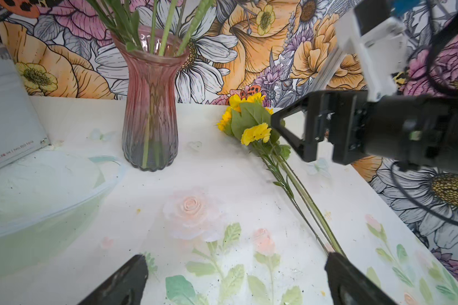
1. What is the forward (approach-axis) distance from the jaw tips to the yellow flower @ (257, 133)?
35.6 cm.
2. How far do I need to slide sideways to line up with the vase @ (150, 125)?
Left: 14.2 cm.
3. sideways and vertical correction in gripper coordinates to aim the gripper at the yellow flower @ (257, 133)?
Right: 4.5 cm and down: 5.6 cm.
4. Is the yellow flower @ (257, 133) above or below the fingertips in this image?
Above.
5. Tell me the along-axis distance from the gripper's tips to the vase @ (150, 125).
23.2 cm.
